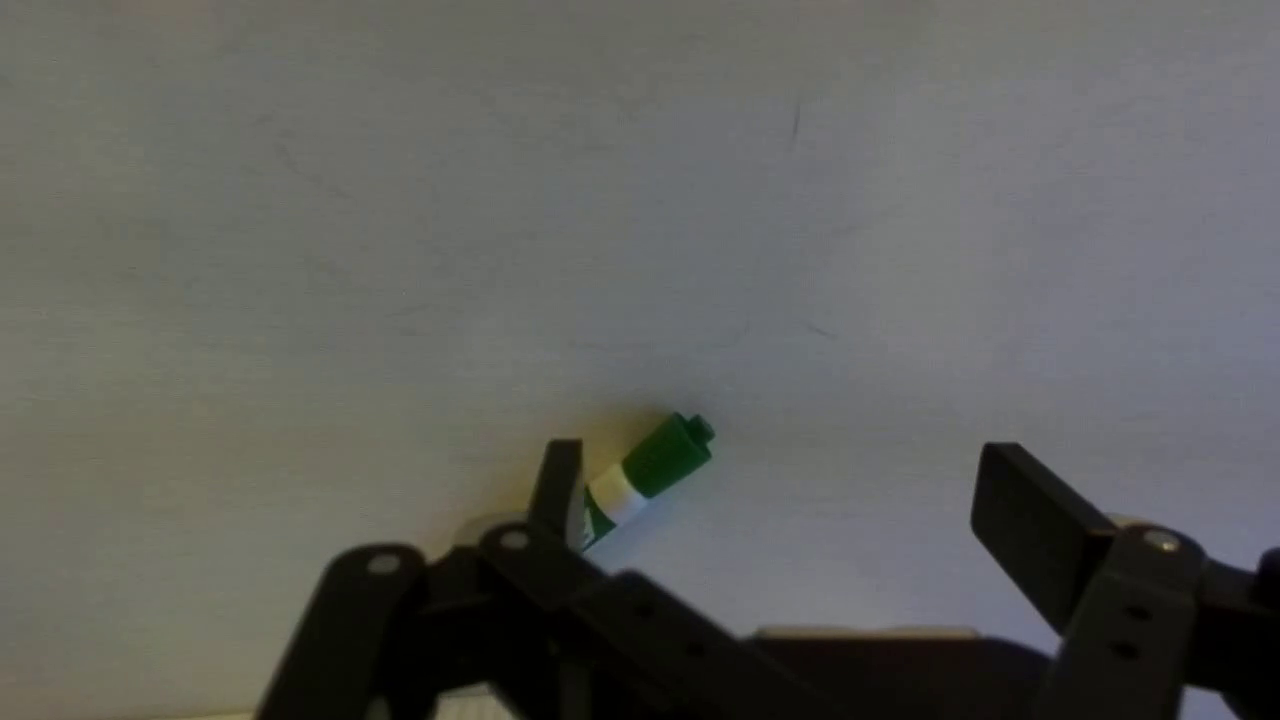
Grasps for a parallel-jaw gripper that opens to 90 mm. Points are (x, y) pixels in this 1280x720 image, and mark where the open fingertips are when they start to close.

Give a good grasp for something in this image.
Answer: [[602, 429], [681, 504]]

